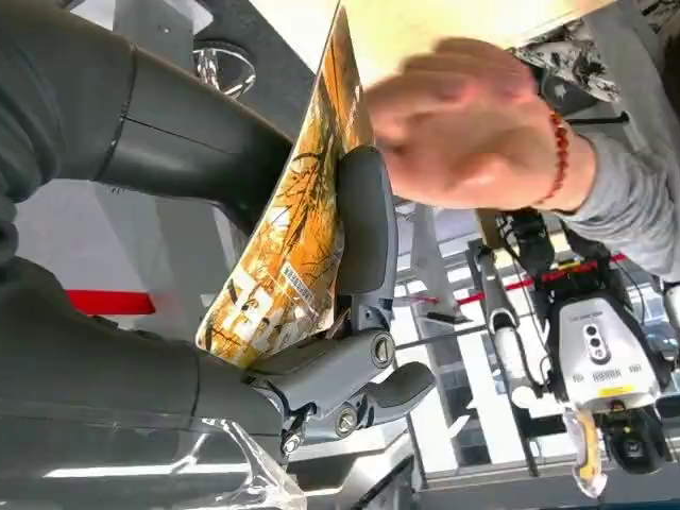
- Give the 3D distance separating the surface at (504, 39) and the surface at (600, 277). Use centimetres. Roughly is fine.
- 140 cm
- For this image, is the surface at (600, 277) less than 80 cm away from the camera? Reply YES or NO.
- NO
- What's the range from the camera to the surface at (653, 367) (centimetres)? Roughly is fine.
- 150 cm
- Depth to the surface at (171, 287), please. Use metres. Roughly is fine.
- 0.96 m
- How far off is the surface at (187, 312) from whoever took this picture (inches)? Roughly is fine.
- 38 in
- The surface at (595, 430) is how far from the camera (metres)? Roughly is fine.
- 1.57 m
